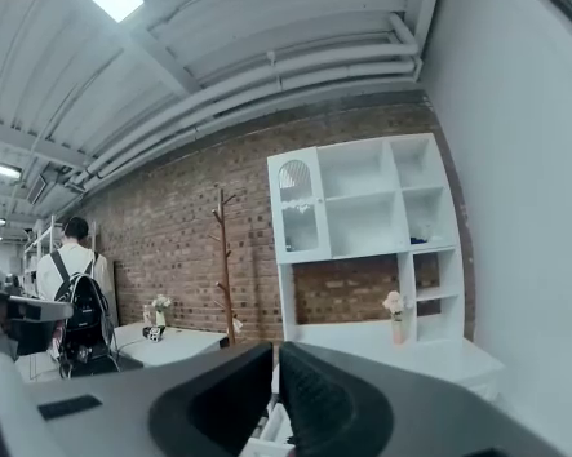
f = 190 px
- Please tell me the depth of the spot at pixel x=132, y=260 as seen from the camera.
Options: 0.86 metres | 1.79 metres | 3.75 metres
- 1.79 metres
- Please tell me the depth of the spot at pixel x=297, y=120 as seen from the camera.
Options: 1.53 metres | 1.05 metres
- 1.53 metres
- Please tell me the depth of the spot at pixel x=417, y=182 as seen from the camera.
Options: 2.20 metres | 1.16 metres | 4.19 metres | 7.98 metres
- 1.16 metres
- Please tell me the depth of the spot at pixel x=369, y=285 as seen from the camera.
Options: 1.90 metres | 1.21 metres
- 1.21 metres
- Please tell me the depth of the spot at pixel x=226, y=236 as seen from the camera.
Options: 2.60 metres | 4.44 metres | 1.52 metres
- 1.52 metres
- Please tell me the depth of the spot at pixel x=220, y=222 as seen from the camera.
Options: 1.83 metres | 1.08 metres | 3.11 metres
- 1.08 metres
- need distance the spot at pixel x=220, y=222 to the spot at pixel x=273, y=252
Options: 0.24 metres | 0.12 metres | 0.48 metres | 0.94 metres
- 0.48 metres
